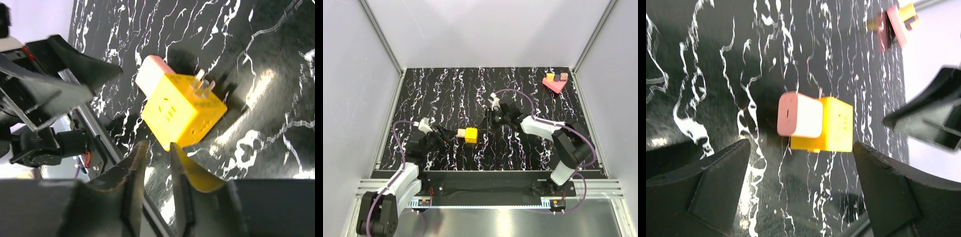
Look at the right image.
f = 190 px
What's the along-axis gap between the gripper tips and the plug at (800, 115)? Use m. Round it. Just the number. 0.04
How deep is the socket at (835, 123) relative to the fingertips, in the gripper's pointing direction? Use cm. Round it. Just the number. 6
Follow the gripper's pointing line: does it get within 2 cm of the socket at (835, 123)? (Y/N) N
